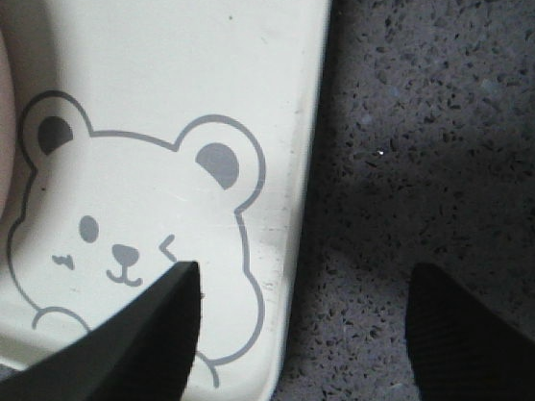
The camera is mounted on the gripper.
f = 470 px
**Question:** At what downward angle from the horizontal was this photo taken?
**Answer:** about 64 deg

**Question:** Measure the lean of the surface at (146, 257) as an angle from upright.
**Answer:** about 88 deg

